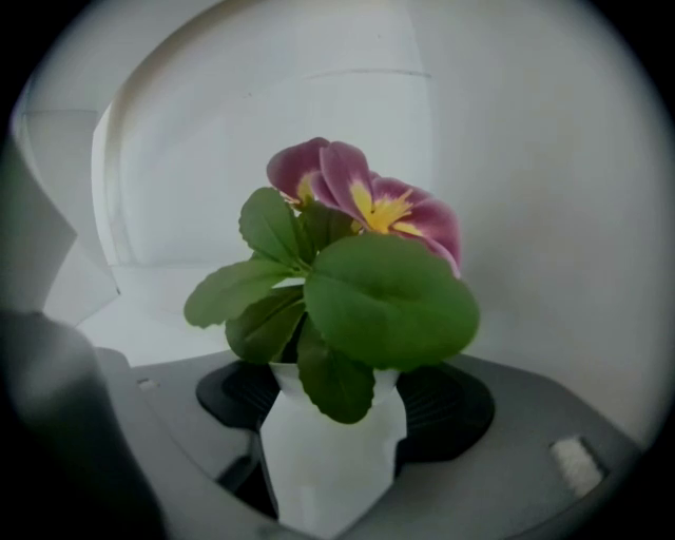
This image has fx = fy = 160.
1. How much farther away does point column 389, row 167 sit than point column 257, row 386 (inches)?
2.1
2. Is it more than 5 inches from the camera to point column 257, row 254?
no
3. Which is closer: point column 465, row 173, point column 364, row 267?
point column 364, row 267
4. What is the depth value of point column 263, row 339 (inches)?
3.1
